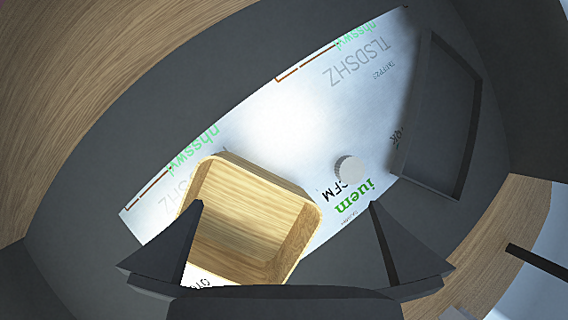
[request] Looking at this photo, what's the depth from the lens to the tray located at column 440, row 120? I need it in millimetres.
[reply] About 337 mm.
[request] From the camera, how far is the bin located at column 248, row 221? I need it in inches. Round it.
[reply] About 12 in.
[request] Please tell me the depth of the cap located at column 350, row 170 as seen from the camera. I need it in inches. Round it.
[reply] About 12 in.
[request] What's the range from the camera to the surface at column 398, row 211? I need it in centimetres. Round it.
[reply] About 35 cm.
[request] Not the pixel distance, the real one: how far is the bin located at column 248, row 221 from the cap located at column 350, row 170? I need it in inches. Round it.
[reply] About 7 in.
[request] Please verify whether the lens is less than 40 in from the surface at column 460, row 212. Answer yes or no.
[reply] Yes.
